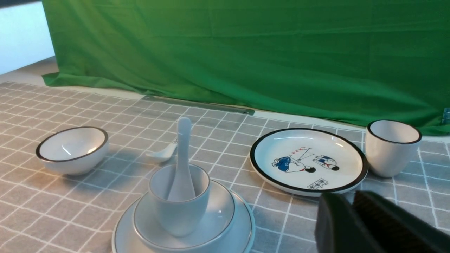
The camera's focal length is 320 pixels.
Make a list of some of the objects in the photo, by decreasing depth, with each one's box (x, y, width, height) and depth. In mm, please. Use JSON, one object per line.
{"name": "green cloth", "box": [43, 0, 407, 135], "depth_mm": 617}
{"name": "white ceramic spoon", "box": [146, 138, 32, 25], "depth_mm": 572}
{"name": "white bowl", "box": [36, 126, 73, 49], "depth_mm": 568}
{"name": "white plate with black rim", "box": [250, 128, 118, 69], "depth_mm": 543}
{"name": "white cup", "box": [365, 120, 57, 57], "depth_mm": 470}
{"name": "white saucer plate", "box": [133, 180, 103, 73], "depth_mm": 403}
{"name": "white saucer plate", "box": [111, 190, 144, 63], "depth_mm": 399}
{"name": "white ceramic spoon", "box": [168, 117, 27, 84], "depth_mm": 395}
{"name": "white cup", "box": [149, 164, 61, 73], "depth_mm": 371}

